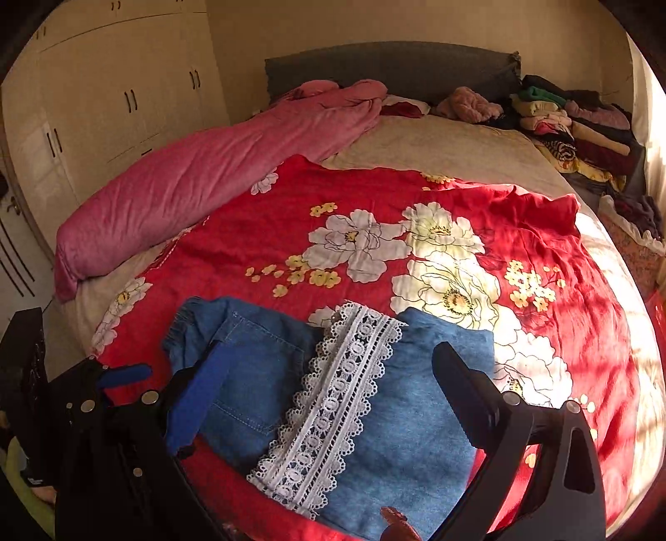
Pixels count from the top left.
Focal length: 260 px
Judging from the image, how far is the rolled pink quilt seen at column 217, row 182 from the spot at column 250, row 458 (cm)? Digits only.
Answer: 59.3
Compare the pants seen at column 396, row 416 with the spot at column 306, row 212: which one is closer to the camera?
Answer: pants seen at column 396, row 416
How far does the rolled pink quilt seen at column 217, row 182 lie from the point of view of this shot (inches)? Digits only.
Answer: 22.4
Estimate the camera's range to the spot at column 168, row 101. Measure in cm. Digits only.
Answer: 162.9
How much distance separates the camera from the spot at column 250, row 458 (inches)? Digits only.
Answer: 7.2
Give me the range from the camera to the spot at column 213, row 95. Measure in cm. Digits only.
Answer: 209.9
